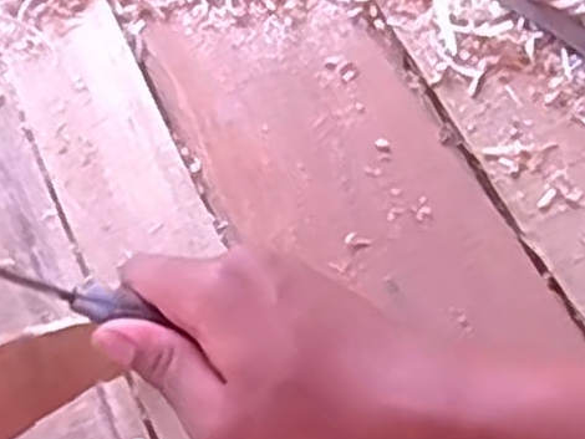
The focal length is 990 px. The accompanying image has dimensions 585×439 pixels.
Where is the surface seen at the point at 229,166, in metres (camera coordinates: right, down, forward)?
(-0.042, -0.036, 0.664)

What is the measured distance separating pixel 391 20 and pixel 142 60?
18.4 centimetres

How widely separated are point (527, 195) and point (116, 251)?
0.889ft

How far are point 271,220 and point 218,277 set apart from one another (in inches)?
10.94

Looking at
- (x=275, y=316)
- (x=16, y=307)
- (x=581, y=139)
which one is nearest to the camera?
(x=275, y=316)

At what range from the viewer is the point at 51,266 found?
0.620 metres

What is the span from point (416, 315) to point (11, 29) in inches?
13.72

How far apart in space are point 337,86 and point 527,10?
0.506 feet

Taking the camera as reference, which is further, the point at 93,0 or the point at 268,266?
the point at 93,0

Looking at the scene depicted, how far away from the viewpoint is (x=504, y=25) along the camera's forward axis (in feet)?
2.334

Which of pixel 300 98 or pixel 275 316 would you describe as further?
pixel 300 98

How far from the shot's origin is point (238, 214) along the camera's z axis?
645 millimetres

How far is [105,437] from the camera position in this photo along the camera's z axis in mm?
567

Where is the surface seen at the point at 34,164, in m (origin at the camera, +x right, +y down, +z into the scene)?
(-0.170, -0.036, 0.657)

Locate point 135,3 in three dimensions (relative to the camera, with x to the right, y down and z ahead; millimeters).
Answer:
(-115, -158, 721)

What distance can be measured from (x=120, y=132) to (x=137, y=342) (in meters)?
0.314

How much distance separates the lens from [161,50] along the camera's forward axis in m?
0.705

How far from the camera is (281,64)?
710 millimetres

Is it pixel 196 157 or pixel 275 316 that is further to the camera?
pixel 196 157

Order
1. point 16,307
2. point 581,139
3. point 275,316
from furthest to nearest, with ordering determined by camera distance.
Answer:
point 581,139 > point 16,307 > point 275,316

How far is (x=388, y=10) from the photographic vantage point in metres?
0.727

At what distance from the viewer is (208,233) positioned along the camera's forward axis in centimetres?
62.8

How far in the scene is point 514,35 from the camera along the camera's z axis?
0.709m
